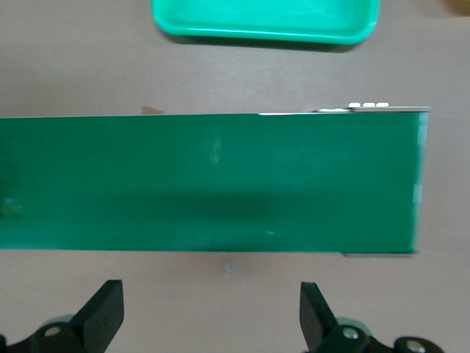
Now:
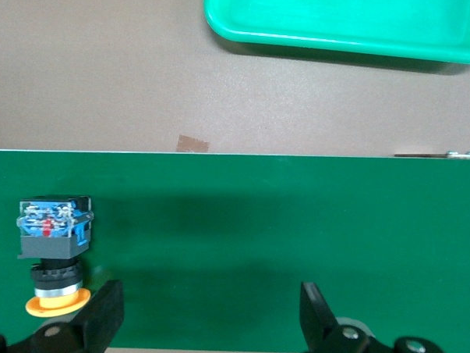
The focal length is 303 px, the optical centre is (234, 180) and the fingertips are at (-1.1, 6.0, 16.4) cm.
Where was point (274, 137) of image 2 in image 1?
[212, 105]
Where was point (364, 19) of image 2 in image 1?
[273, 13]
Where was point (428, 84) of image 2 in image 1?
[323, 60]
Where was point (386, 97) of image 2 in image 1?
[292, 71]
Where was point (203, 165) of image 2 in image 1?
[142, 123]
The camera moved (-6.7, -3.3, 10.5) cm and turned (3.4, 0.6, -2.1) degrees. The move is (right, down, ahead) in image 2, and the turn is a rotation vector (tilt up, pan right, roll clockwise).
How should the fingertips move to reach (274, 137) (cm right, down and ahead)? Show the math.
Match in image 1: (212, 105)
Lens distortion: small
Corrected for the turn = (212, 105) rotated by (-3.4, -0.6, 2.1) degrees = (212, 123)
Disparity in x = 212 − 274 = -62 px
Pixels from centre = 212 − 234 = -22 px
Depth = (focal length × move right − pixels from centre × move ahead) / disparity = (303 × (-6.7) − (-22) × 10.5) / (-62) = (-2030.1 − (-231)) / (-62) = -1799.1 / (-62) = 29.0 cm
Right of the camera = (x − centre x) × depth / focal length = (274 − 234) × 29.0 / 303 = 3.8 cm
Down from the camera = (y − centre y) × depth / focal length = (137 − 180) × 29.0 / 303 = -4.1 cm
Offset = (right, down, depth) − fingertips = (3.8, -4.1, 29.0) − (-1.1, 6.0, 16.4) = (4.9, -10.1, 12.6) cm
Between the fingers? no
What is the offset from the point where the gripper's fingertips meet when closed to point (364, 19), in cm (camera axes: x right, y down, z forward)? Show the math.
Match in image 1: (273, 13)
Lens distortion: small
Corrected for the turn = (273, 13) rotated by (-3.4, -0.6, 2.1) degrees = (274, 37)
Disparity in x = 274 − 364 = -90 px
Pixels from centre = 274 − 234 = 40 px
Depth = (focal length × move right − pixels from centre × move ahead) / disparity = (303 × (-6.7) − 40 × 10.5) / (-90) = (-2030.1 − 420) / (-90) = -2450.1 / (-90) = 27.2 cm
Right of the camera ≈ 11.8 cm
Down from the camera ≈ -14.6 cm
Offset = (right, down, depth) − fingertips = (11.8, -14.6, 27.2) − (-1.1, 6.0, 16.4) = (12.9, -20.6, 10.8) cm
Between the fingers? no
